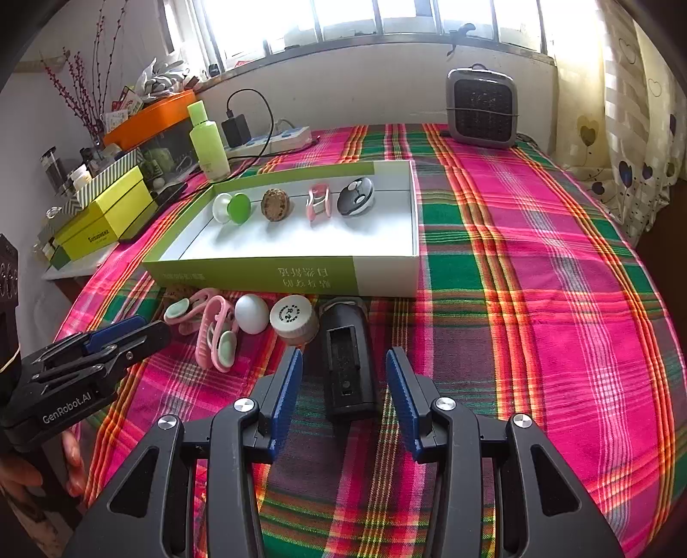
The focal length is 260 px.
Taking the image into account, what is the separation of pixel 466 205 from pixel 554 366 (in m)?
0.17

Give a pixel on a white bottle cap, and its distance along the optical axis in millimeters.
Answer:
[292,317], 151 millimeters

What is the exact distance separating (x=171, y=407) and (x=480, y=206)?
12.23 inches

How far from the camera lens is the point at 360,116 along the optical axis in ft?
1.78

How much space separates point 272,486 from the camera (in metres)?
0.10

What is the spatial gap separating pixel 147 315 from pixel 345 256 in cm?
20.3

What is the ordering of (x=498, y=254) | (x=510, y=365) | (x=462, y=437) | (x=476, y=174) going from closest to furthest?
(x=462, y=437) < (x=510, y=365) < (x=498, y=254) < (x=476, y=174)

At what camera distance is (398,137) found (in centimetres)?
40.4

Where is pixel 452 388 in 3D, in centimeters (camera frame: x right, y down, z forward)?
(5.9, 5.3, 12.4)

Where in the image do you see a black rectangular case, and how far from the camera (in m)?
(348, 365), 0.123 m

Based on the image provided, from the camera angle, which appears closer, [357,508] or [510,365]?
[357,508]

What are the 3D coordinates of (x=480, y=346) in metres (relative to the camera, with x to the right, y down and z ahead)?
(0.081, 0.034, 0.135)

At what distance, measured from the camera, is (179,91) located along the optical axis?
0.43m

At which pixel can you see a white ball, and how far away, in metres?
(251,312), 0.158 metres

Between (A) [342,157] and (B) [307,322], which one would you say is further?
(A) [342,157]

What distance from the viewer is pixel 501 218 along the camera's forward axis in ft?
0.69

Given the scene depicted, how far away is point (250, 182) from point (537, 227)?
314 millimetres

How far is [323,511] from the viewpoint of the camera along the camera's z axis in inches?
3.61

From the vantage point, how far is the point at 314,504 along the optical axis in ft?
0.31

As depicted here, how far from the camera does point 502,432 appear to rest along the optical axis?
6.5 cm
